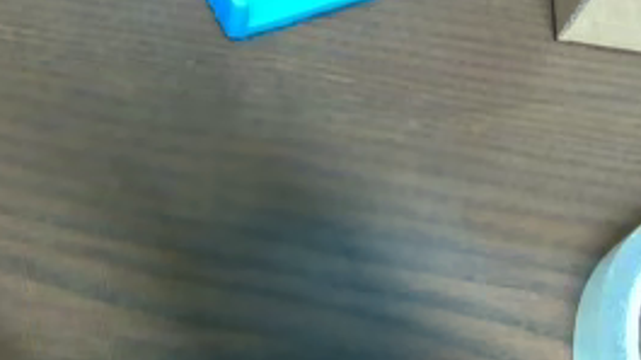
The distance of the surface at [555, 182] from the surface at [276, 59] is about 0.081m.
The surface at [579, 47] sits 0.246m from the camera.
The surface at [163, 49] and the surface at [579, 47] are 0.122m apart.
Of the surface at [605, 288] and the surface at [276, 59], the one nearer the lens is the surface at [605, 288].
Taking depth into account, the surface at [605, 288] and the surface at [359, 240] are 0.057m apart.
